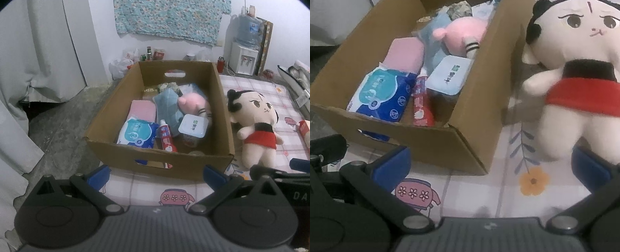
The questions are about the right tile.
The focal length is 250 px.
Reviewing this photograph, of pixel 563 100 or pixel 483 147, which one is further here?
pixel 483 147

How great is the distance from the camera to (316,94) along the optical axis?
15.28 inches

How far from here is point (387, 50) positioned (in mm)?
507

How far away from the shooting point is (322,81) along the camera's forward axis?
0.394 m

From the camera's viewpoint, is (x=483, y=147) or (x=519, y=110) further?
(x=519, y=110)

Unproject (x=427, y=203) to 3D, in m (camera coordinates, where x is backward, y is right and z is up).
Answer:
(-0.330, -0.051, -0.105)

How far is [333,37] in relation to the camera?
4.317 feet

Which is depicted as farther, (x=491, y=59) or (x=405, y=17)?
(x=405, y=17)

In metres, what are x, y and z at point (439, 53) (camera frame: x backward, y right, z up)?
(-0.450, -0.048, 0.133)

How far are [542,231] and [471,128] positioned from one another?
0.717ft

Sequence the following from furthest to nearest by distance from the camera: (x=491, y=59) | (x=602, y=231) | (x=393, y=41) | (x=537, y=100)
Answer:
(x=393, y=41), (x=537, y=100), (x=491, y=59), (x=602, y=231)

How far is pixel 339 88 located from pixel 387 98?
0.095 meters

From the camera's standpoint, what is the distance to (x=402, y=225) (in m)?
0.062

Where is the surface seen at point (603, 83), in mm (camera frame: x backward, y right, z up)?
(-244, 152, 43)

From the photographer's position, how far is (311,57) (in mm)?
1454

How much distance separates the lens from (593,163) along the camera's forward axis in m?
0.098

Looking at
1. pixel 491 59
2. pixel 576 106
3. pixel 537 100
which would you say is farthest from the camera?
pixel 537 100

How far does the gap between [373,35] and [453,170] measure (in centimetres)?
32.5

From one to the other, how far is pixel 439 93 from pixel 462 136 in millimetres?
157

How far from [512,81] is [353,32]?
0.319m

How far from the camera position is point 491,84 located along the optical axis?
11.93 inches

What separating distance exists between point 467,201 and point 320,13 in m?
1.402

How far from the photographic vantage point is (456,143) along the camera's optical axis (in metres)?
0.275
